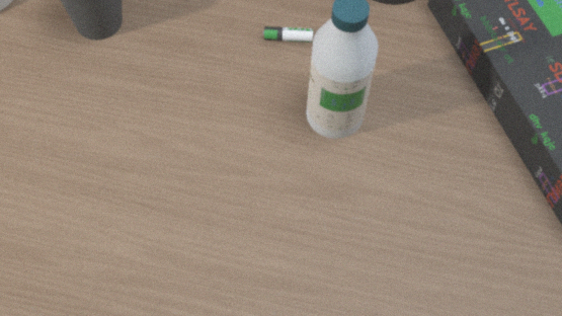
What distance is the battery at (288, 33) from the camera at? Round it.
83 cm, roughly.
What distance is the bottle at (341, 69) from the camera at? Round it.
68 cm, roughly.
What distance is the point at (449, 86) from the camera at? Round it.
82 cm, roughly.
What distance is the point at (64, 87) from the camera at? Round it.
81 cm, roughly.
What distance is the point at (551, 127) from the camera at? Round it.
74 cm, roughly.
What distance is the point at (340, 61) from the camera at? Round it.
68 cm, roughly.
How far back from the lens is the point at (542, 85)? Round it.
I'd estimate 76 cm.
What depth would a depth sensor at the camera report for the point at (473, 167)? Round it.
That's 78 cm.
